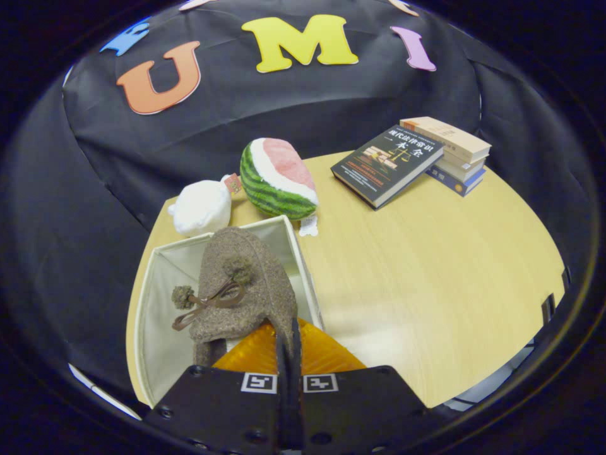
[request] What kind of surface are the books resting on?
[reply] They are resting on a light wooden tabletop.
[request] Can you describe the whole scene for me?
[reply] A gripper is reaching over a table, with a grey-brown knitted hat at a pale fabric bin in front of it. Behind the bin are a white soft object and a watermelon plush, with some books to the right. A dark cloth with colourful letters hangs in the background.
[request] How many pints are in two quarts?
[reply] There are four pints in two quarts.
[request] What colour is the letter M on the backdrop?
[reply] The letter M is yellow.
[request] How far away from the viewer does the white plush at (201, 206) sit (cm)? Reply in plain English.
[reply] Maybe 38.4 cm.
